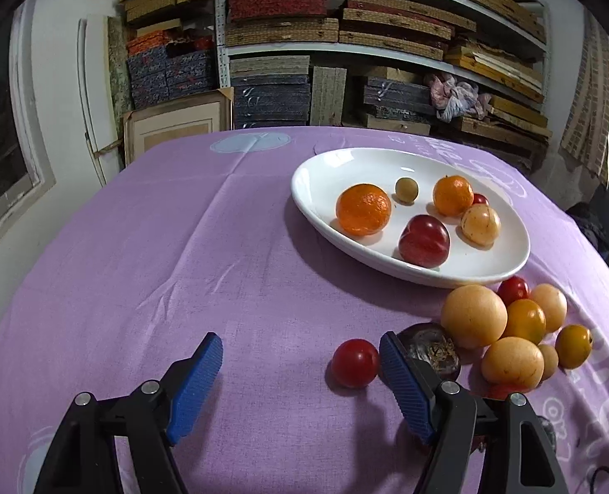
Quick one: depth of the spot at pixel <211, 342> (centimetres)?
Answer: 10.3 centimetres.
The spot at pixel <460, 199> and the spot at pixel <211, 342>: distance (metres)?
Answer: 0.252 metres.
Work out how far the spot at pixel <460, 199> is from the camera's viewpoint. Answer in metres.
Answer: 0.226 metres.
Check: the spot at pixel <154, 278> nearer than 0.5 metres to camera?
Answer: Yes.
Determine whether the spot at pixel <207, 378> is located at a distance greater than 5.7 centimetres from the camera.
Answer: Yes.
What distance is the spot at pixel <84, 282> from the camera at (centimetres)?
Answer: 18.5 centimetres.
